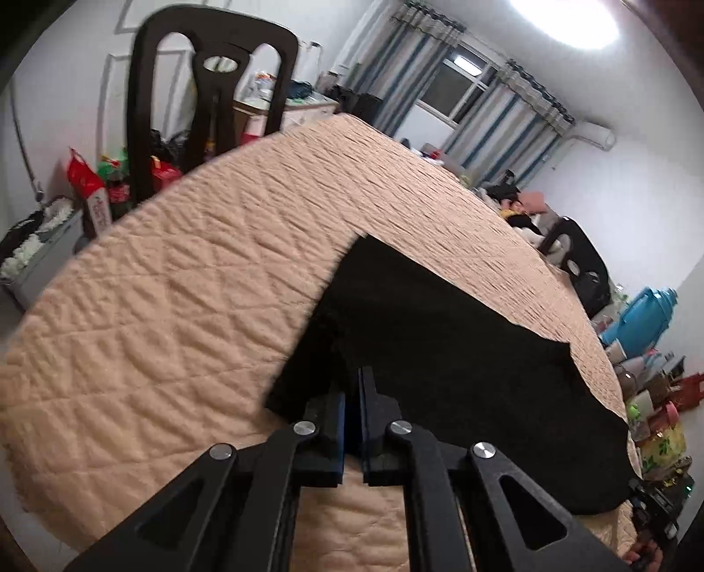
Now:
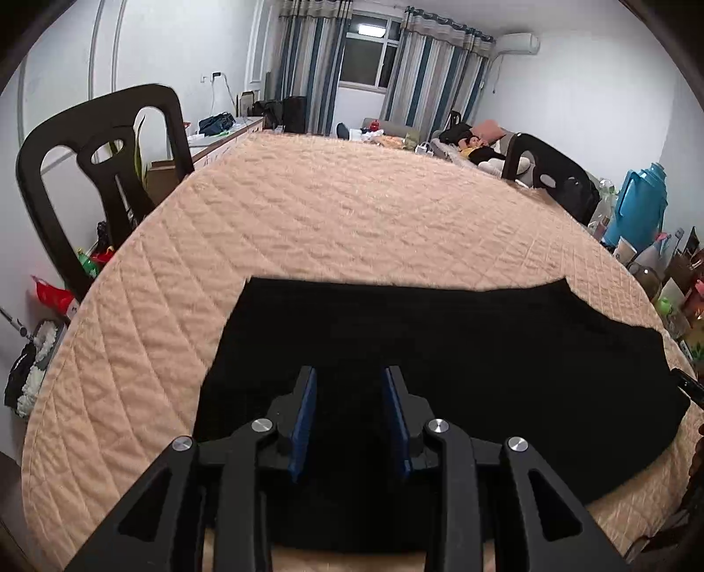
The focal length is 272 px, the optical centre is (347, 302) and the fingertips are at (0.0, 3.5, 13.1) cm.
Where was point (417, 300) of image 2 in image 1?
[466, 307]
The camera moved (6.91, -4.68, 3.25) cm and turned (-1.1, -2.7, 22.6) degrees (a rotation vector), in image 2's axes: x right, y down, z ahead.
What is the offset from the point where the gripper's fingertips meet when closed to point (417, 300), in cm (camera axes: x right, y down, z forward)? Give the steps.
Same point in image 1: (466, 307)
Lens distortion: too large to triangulate
Depth ≈ 19.6 cm
Right of the camera ≈ 5.2 cm
Down from the camera ≈ -0.2 cm
From the fingertips = (right, down, depth) − fingertips = (5.2, -0.2, 19.6) − (0.0, 3.5, 13.1) = (5.2, -3.7, 6.5) cm
Between the fingers? no
